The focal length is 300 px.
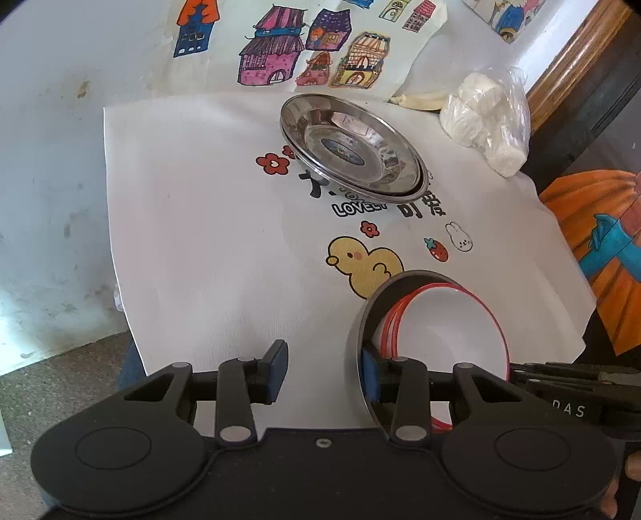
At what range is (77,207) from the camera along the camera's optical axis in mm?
299

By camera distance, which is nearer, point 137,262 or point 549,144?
point 137,262

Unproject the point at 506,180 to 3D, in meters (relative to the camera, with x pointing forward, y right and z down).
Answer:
(0.501, 0.370, -0.194)

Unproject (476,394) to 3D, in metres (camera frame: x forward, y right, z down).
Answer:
(0.074, 0.044, 0.034)

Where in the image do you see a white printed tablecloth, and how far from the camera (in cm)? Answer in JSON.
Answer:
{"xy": [208, 240], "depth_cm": 20.0}

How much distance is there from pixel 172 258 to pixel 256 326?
0.240ft

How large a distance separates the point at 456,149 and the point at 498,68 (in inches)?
11.31

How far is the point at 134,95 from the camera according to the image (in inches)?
9.01

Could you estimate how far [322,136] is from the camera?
0.973ft

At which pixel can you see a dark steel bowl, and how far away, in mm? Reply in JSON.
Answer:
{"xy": [384, 303], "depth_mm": 164}

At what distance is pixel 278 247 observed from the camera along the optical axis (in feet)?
0.72

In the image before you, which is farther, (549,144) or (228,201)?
(549,144)

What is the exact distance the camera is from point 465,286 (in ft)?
0.93

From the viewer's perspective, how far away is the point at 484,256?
325 mm

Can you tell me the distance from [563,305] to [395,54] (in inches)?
18.60

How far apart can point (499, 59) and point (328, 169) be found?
0.57 m

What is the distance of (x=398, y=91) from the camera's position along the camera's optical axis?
42.8 cm

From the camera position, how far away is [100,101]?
0.21 meters

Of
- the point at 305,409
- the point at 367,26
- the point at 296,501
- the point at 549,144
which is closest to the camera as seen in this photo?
the point at 296,501
